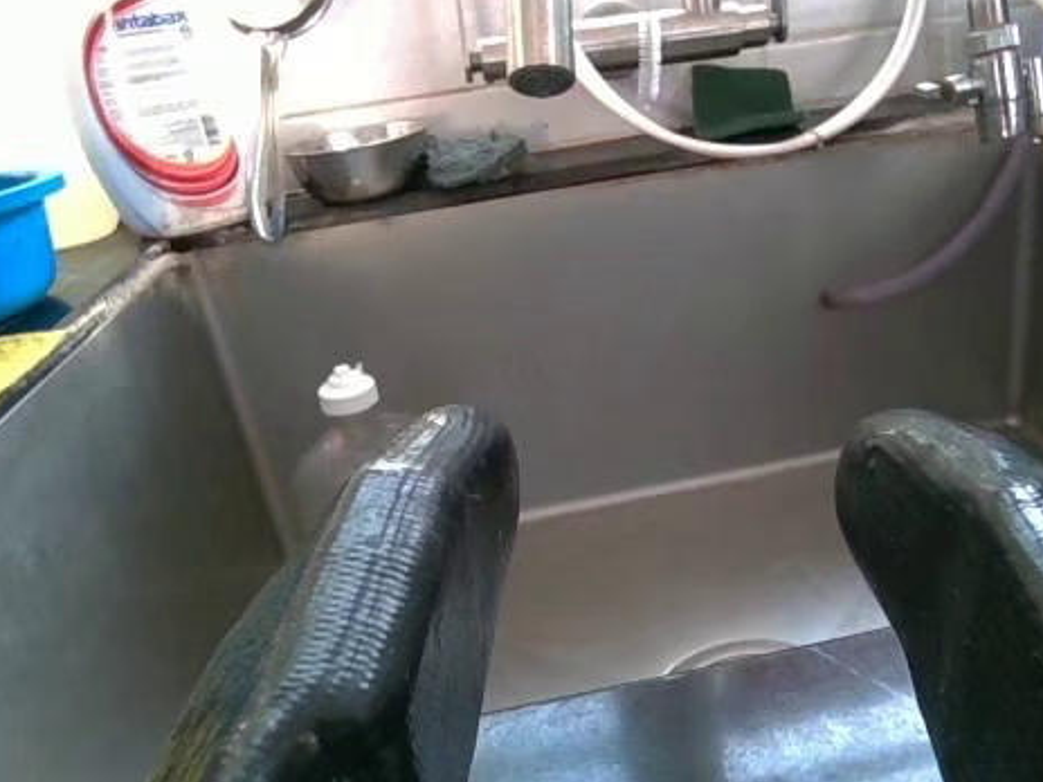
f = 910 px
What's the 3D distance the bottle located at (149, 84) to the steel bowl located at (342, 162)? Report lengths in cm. Just about 10.1 cm.
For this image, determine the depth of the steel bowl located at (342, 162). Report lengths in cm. I'd say 50.1 cm.
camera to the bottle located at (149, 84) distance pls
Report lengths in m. 0.466 m or so.
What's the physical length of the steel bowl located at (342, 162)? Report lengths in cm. around 7.1 cm
